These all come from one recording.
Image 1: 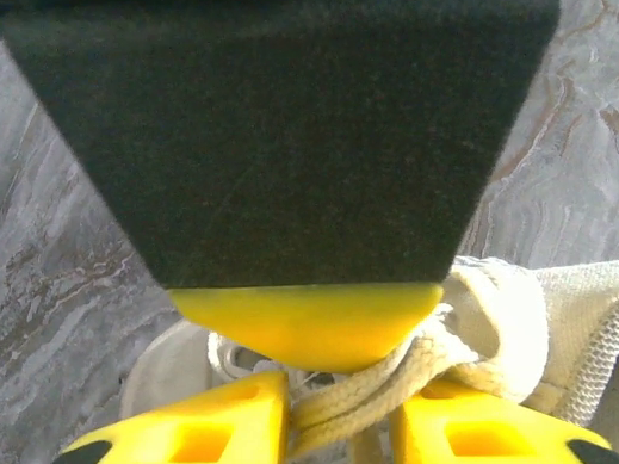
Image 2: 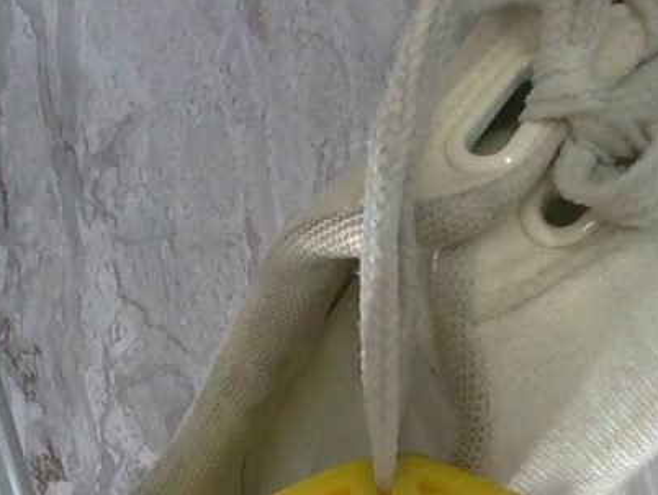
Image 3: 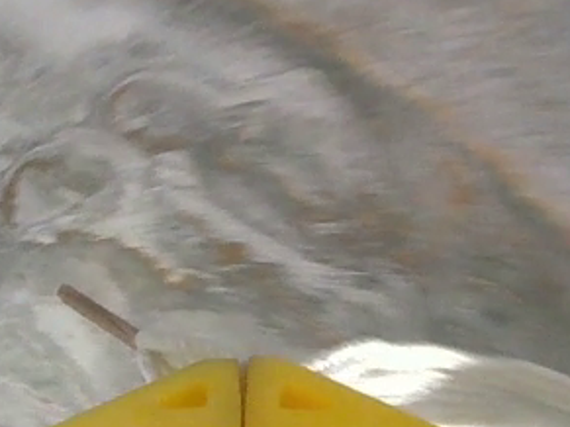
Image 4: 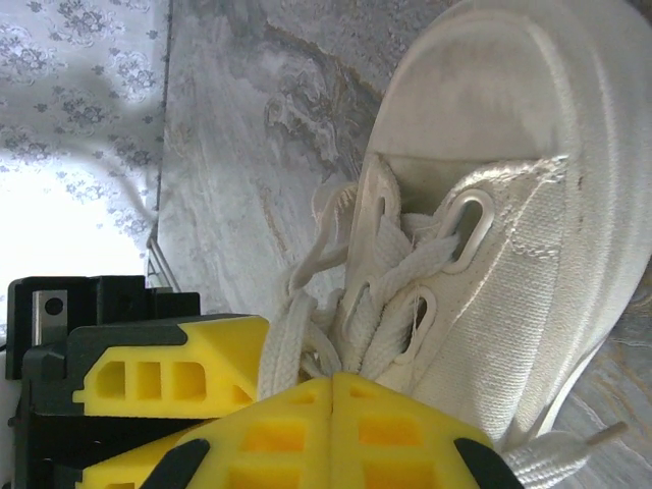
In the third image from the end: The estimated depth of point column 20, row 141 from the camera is 27.2 centimeters.
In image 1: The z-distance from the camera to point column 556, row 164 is 17.1 centimeters.
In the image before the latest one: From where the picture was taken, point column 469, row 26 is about 16.3 centimeters away.
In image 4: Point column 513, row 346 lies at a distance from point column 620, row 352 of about 4.9 centimeters.
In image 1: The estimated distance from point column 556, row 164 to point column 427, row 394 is 12.9 centimeters.
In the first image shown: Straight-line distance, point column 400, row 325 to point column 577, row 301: 4.8 centimeters.
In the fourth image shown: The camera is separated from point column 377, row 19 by 20.3 centimeters.
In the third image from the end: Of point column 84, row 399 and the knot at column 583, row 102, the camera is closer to the knot at column 583, row 102.
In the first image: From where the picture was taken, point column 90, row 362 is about 25.6 centimeters away.
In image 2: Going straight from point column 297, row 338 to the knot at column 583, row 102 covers 5.9 centimeters.
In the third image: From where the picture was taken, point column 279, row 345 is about 16.8 centimeters away.
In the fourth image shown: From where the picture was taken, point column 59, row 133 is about 53.8 centimeters away.
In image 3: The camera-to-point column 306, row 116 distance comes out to 15.9 centimeters.
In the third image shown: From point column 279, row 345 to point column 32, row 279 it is 5.3 centimeters.
